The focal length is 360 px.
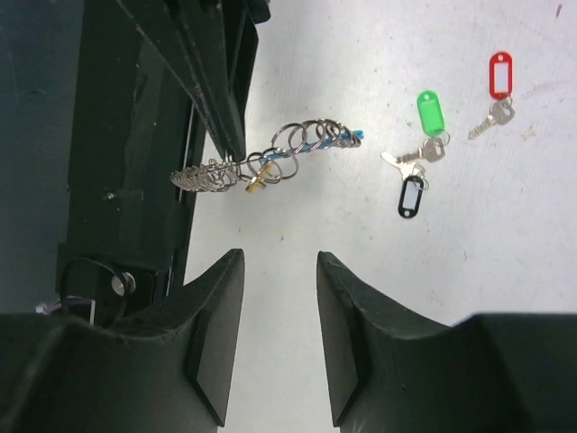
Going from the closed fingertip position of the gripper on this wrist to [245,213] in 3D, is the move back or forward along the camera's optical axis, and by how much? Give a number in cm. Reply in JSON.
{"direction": "forward", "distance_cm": 26.3}

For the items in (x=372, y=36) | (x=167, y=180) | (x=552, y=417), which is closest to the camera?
(x=552, y=417)

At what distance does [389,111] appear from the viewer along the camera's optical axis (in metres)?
0.387

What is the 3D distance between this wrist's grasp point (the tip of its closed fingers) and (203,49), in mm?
102

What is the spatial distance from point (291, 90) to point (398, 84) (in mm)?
115

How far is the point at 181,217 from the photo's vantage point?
1.383 feet

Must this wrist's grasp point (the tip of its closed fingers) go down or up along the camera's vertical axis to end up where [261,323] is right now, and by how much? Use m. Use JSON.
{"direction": "down", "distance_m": 0.111}

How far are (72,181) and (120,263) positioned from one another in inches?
4.46

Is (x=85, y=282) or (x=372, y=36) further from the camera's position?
(x=85, y=282)

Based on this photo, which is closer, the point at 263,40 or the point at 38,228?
the point at 263,40

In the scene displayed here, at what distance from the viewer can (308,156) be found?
1.307 feet

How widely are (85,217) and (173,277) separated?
12.8 centimetres

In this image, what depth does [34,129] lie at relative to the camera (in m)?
0.417

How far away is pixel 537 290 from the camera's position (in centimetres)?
40.0

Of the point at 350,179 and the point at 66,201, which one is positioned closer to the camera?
the point at 350,179

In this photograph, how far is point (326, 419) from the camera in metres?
0.437

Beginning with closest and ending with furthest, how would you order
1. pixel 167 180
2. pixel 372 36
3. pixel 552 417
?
pixel 552 417
pixel 372 36
pixel 167 180

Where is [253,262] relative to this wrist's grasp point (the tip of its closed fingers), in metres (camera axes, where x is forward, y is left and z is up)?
(0.269, 0.036, -0.037)

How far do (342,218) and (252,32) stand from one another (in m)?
0.242

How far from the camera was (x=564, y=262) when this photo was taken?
394 mm

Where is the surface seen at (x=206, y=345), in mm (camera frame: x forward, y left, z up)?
(81, 18, -30)

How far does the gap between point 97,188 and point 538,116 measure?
1.650 ft

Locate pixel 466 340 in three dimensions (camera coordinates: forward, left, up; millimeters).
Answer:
(36, -18, -13)

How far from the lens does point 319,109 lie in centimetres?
39.2

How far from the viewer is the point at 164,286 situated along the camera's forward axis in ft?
1.417

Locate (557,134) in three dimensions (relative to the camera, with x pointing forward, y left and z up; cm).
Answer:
(37.8, -29.2, 8.7)

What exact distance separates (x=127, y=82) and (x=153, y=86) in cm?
3.1
